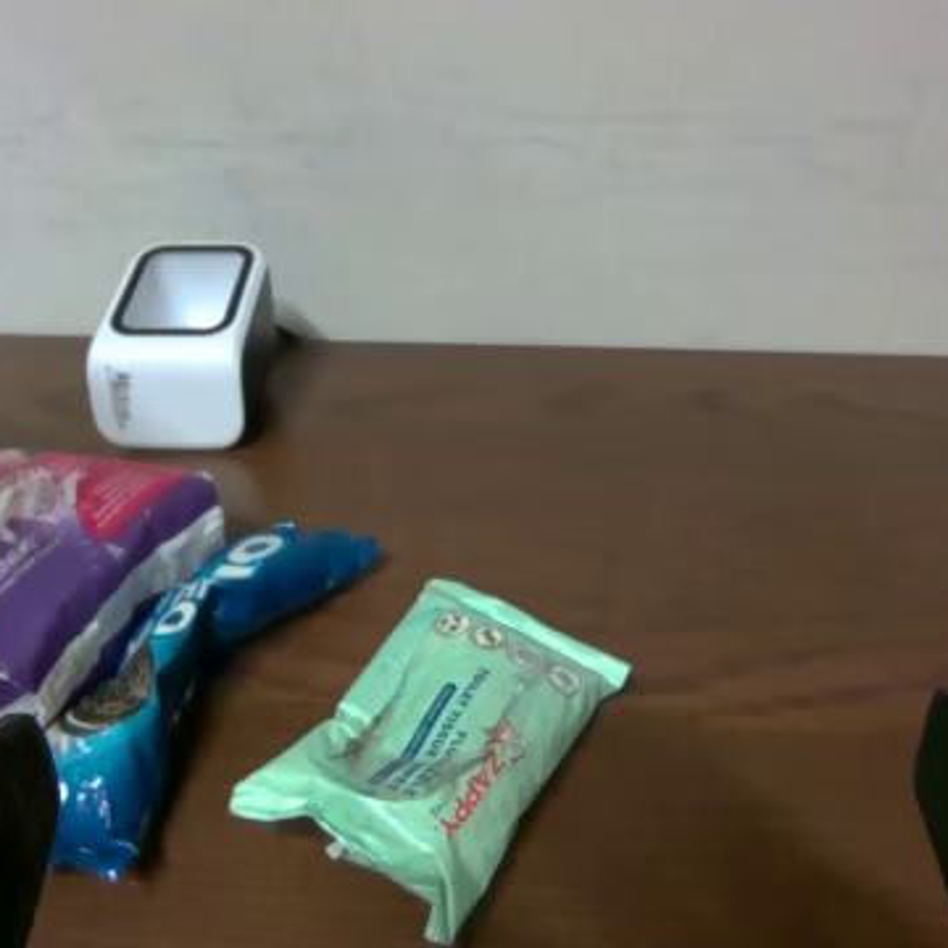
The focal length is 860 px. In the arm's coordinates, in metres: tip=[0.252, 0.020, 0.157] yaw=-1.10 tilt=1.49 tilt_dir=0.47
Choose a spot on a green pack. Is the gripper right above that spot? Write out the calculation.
Green pack: at (414, 775)
Where the gripper would land: below the image
Gap right in the image ≈ -0.021 m
Gap up in the image ≈ 0.114 m
Image right, in the arm's axes = (cos(yaw), sin(yaw)) = (cos(-1.10), sin(-1.10)) = (0.454, -0.891)
Image up, in the arm's axes = (-sin(yaw), cos(yaw)) = (0.891, 0.454)
Move = gap right × image right + gap up × image up = -0.021 × (0.454, -0.891) + 0.114 × (0.891, 0.454) = (0.092, 0.070) m
Goal = tip + move = (0.252, 0.020) + (0.092, 0.070) = (0.344, 0.090) m
Distance to move = √(0.092² + 0.070²) = 0.116 m
Lined up (within 0.02 m)? 0.116 ≥ 0.02, so no
